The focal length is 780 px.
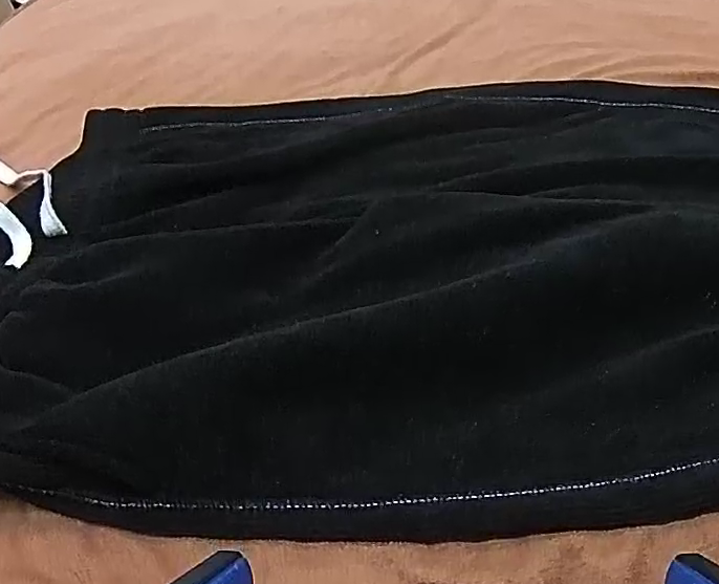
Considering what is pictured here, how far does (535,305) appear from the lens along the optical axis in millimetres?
364

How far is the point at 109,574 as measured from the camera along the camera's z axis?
28.9cm

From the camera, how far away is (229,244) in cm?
43.7

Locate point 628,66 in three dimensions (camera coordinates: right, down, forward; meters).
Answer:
(0.243, -0.215, 0.674)

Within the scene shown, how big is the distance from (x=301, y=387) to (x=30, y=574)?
0.143 metres

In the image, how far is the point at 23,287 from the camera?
413 mm

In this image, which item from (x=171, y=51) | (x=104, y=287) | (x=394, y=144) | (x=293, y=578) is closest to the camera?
(x=293, y=578)

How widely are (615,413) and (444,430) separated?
0.076 meters

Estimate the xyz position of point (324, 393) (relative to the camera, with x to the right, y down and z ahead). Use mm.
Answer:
(-15, 43, 333)

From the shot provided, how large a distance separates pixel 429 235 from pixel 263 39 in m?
0.479

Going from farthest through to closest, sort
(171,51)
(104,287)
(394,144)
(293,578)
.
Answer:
(171,51)
(394,144)
(104,287)
(293,578)

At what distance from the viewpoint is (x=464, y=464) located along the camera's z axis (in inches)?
12.29

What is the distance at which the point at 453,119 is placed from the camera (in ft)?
1.915

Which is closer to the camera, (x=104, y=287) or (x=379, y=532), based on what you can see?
(x=379, y=532)

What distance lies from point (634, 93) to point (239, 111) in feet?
1.066

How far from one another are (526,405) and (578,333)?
1.99 inches

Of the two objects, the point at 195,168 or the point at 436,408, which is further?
the point at 195,168

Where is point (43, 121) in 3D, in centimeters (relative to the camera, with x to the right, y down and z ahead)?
(-30.5, -16.8, 69.5)

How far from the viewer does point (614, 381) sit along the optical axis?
339 mm

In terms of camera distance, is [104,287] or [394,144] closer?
[104,287]

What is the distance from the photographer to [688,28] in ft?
2.484

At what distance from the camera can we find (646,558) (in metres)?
0.275

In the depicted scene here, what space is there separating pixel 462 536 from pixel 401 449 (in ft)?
0.161
